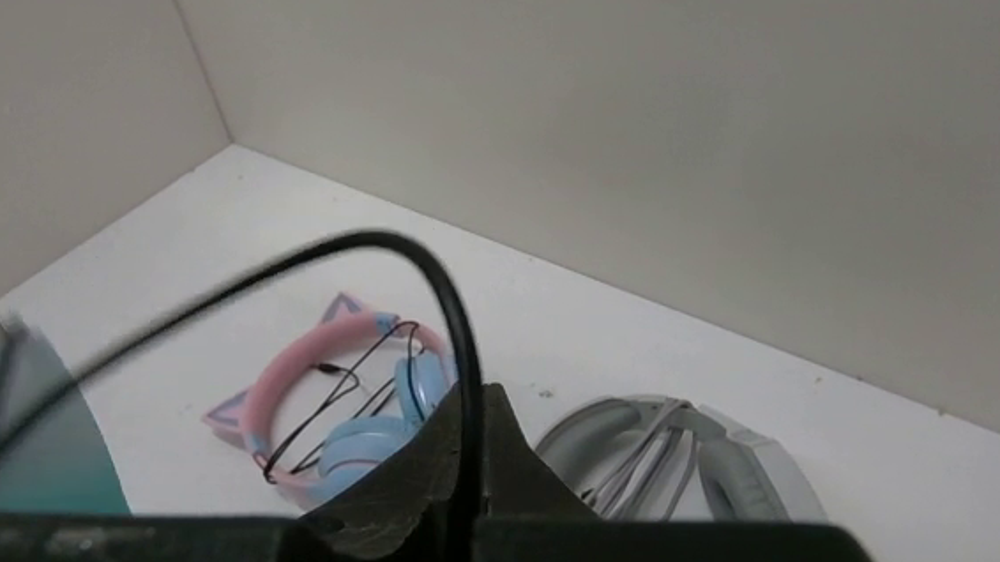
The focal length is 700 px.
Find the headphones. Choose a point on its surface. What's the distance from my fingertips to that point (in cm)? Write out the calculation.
Where the fingertips would meet: pixel (477, 398), depth ≈ 14.9 cm
Headphones: pixel (361, 442), depth ≈ 48.8 cm
Ahead = object depth - fingertip depth = 48.8 - 14.9 = 33.9 cm
Right of the fingertips ≈ -9.5 cm
Down from the fingertips ≈ 7.5 cm
Straight-line distance = sqrt(ahead^2 + right^2 + down^2) = sqrt(33.9^2 + (-9.5)^2 + 7.5^2) = 36.0 cm
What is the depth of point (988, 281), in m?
0.461
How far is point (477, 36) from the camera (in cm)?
56.9
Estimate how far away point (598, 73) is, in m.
0.528
